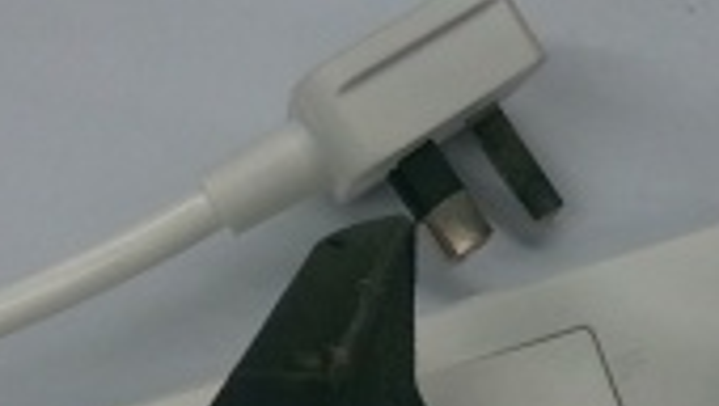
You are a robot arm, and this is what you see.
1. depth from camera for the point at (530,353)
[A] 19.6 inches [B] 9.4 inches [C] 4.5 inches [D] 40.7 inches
C
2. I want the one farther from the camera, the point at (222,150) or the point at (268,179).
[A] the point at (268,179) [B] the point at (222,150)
B
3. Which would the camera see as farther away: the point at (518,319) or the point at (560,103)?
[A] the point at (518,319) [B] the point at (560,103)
B
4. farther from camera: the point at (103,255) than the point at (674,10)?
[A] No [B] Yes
A
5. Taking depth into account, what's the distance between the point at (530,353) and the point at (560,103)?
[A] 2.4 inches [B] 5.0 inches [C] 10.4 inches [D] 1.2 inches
A
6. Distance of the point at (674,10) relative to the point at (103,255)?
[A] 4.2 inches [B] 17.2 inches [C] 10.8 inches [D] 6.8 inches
A
